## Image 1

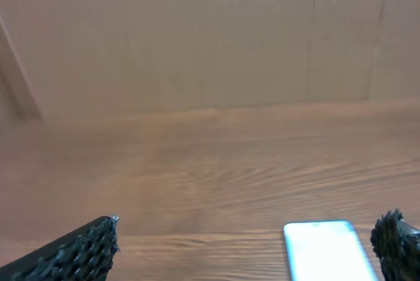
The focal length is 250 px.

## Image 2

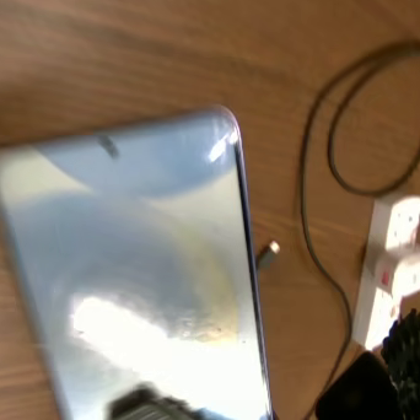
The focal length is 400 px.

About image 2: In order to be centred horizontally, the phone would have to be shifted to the right.
